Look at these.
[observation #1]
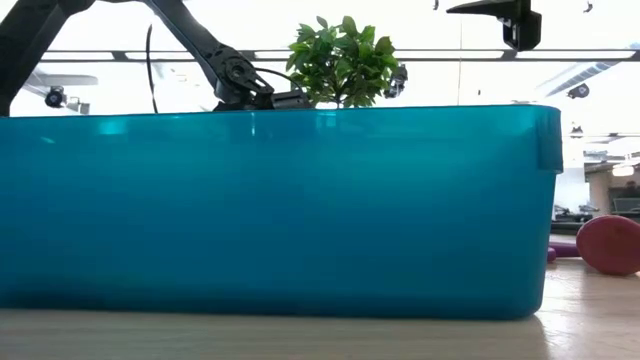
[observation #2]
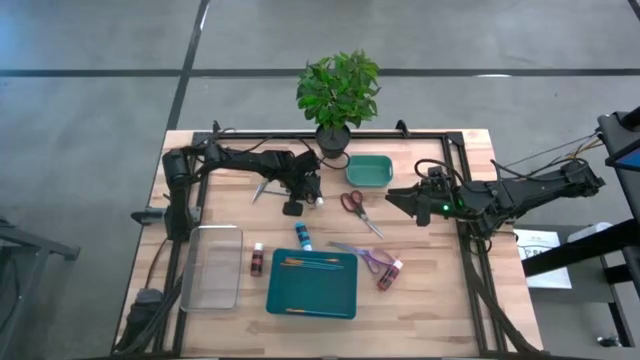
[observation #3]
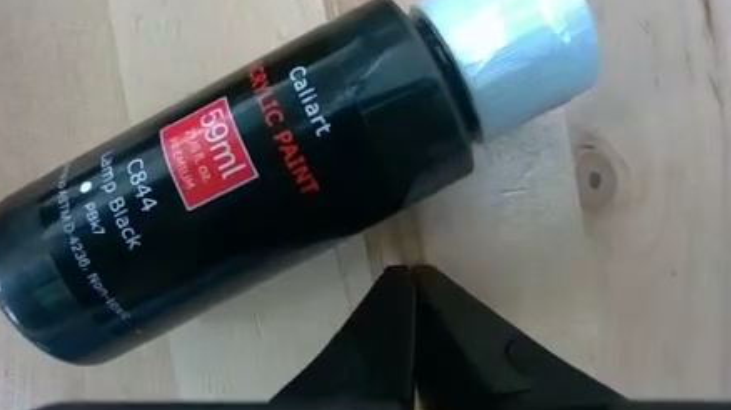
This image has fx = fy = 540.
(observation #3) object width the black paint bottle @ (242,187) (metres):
0.026
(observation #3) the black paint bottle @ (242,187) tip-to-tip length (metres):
0.089
